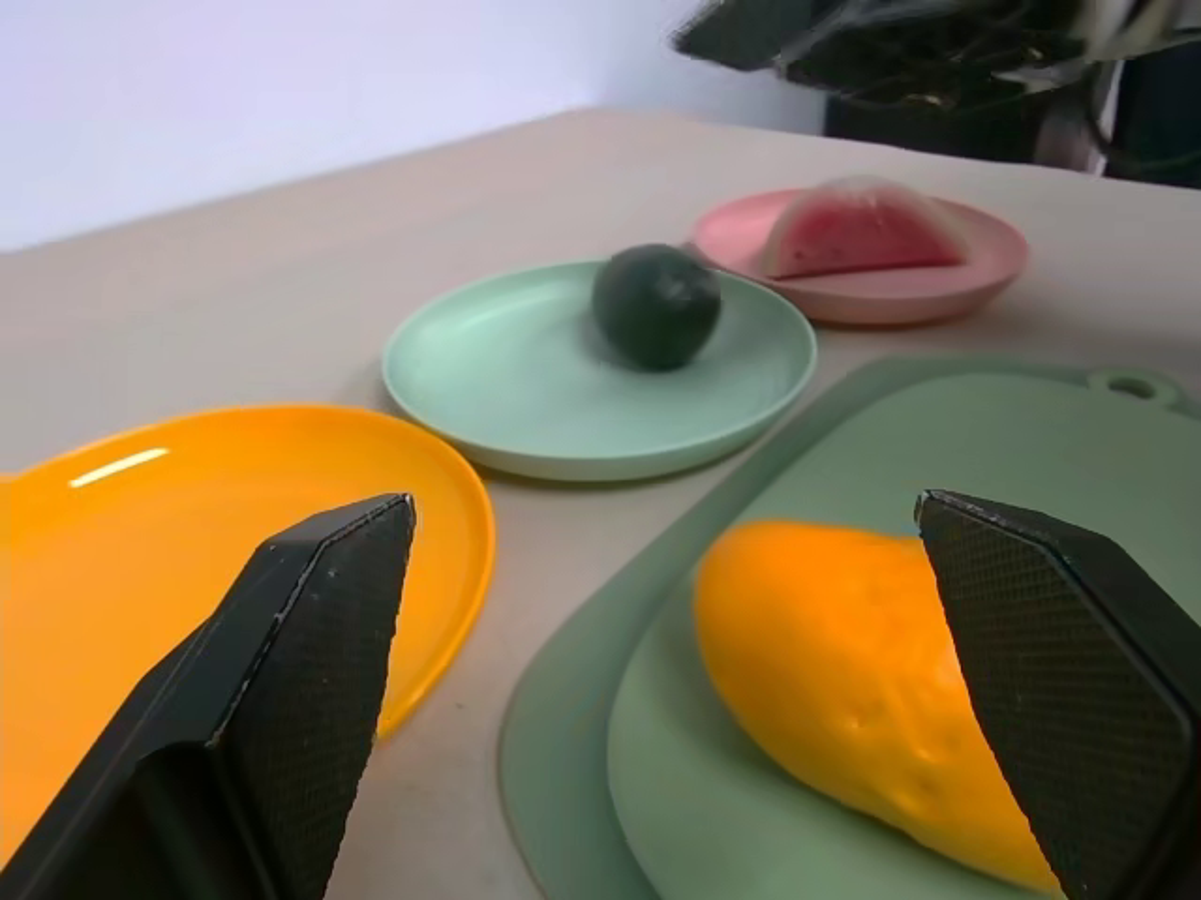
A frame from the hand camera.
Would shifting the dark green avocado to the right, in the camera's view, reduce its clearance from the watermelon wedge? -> Yes.
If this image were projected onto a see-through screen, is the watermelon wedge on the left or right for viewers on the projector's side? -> Right.
